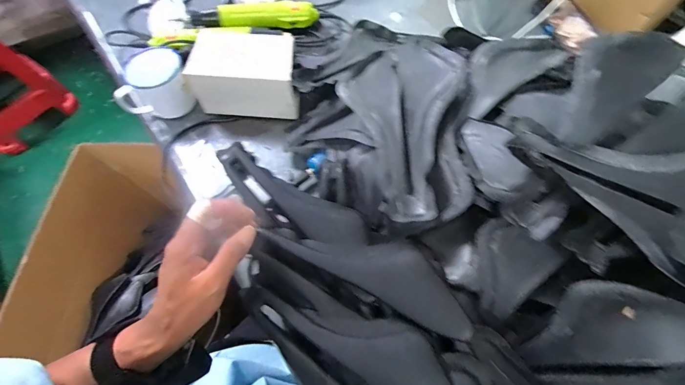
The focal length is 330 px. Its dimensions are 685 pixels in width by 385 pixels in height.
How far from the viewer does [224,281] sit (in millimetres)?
279

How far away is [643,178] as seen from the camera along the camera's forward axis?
287 mm

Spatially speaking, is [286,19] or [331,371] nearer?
[331,371]

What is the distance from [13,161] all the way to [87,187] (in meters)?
1.00

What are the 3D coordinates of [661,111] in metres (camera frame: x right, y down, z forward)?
(0.308, -0.078, 0.318)

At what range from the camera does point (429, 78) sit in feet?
1.32

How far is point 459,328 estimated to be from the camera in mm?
310

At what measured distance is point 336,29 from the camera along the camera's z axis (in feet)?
2.14

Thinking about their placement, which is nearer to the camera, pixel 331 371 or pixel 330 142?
pixel 331 371

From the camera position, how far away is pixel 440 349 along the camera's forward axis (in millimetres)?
320

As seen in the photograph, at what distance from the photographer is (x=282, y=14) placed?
624mm

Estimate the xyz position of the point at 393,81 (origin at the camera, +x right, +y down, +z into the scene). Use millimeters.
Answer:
(64, -140, 416)

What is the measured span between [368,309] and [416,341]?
2.15 inches

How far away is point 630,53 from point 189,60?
54.9 cm

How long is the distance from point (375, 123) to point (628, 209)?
25.3 centimetres

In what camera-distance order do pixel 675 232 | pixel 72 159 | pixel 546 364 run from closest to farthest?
pixel 675 232, pixel 546 364, pixel 72 159

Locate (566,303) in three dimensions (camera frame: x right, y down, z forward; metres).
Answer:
(0.195, 0.096, 0.286)

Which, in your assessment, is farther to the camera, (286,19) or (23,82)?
(23,82)

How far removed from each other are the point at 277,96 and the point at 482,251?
0.37 meters

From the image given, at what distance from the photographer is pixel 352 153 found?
45.4cm

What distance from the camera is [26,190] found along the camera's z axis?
1505 millimetres

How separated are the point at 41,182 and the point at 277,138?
5.332 ft

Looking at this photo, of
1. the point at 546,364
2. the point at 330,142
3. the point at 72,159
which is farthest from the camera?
the point at 72,159
